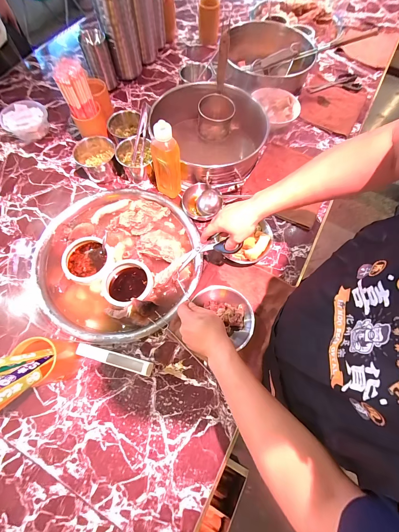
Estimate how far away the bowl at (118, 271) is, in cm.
61.2
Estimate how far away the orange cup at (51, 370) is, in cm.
47.8
